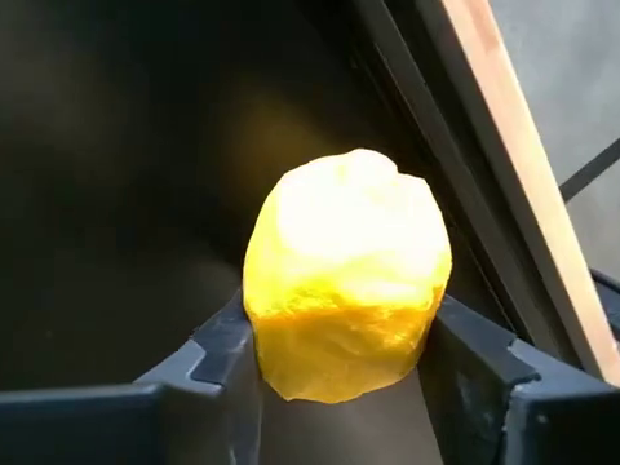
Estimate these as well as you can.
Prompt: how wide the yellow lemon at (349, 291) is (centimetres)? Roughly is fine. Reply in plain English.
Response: In reality, the yellow lemon at (349, 291) is 4 cm wide.

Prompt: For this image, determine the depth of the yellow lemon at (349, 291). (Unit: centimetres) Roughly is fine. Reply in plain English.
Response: The yellow lemon at (349, 291) lies at roughly 8 cm from the camera.

